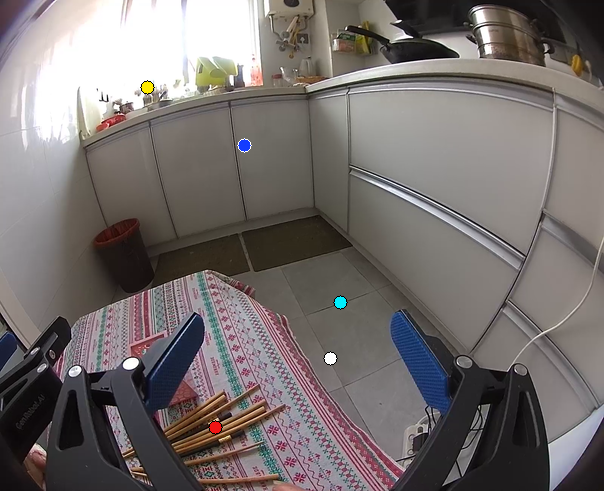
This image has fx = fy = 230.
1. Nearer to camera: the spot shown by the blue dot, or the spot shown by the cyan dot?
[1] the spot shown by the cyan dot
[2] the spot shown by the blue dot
1
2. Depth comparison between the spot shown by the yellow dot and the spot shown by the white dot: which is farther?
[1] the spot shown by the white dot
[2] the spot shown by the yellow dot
2
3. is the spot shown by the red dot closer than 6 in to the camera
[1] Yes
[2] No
2
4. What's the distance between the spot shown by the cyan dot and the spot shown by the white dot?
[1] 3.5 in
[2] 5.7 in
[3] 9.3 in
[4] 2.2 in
3
